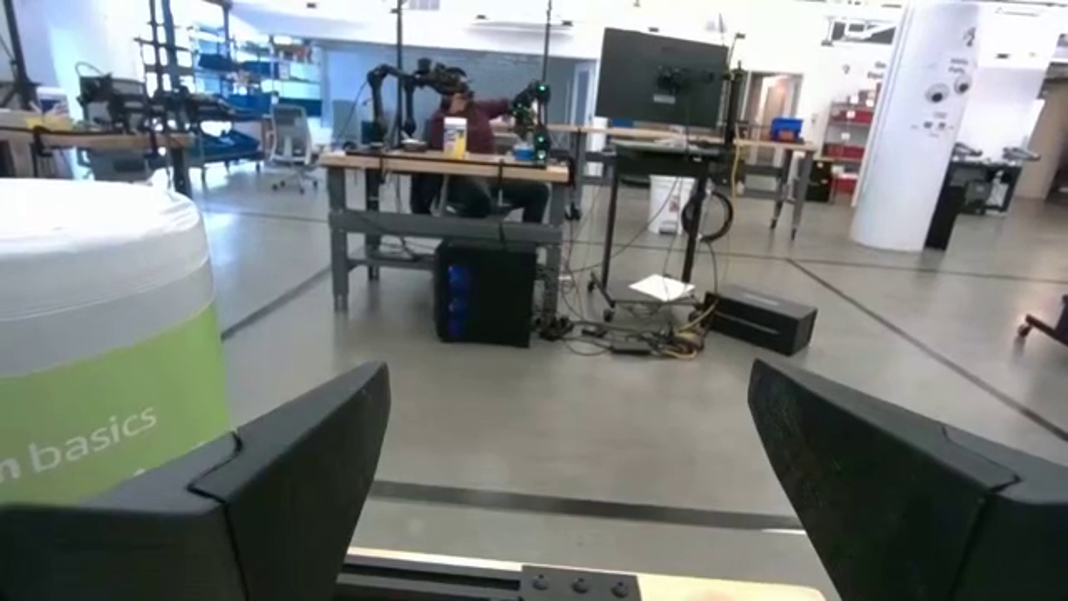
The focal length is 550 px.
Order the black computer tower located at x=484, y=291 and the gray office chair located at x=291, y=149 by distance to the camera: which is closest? black computer tower
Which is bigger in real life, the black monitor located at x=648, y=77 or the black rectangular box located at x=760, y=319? black monitor
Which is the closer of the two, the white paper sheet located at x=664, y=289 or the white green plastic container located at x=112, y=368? white green plastic container
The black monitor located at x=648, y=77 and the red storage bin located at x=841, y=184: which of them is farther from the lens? red storage bin
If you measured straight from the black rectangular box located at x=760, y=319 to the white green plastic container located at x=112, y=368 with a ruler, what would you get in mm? 2344
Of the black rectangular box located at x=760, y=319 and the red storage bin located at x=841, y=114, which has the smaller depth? black rectangular box
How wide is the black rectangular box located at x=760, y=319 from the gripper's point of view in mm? 208
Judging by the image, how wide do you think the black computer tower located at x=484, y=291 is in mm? 363
